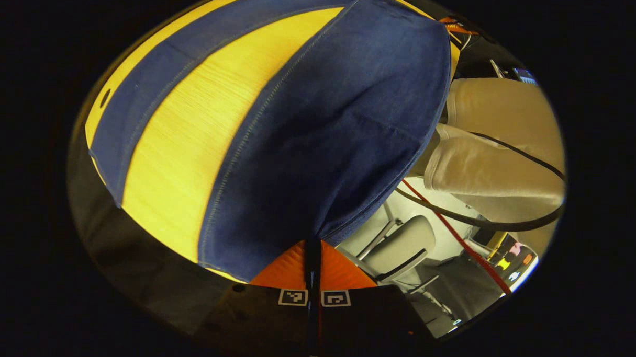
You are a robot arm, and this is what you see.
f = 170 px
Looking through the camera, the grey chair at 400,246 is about 68.4 cm away.
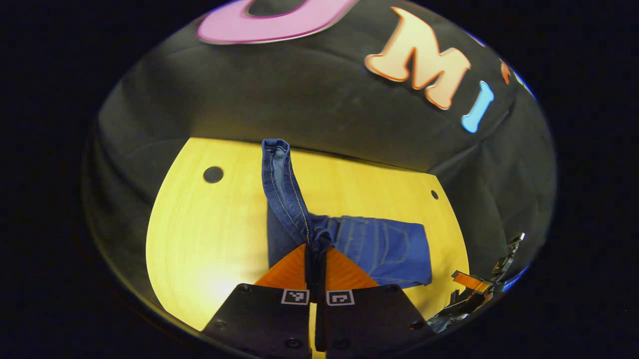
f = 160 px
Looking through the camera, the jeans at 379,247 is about 31.2 cm away.
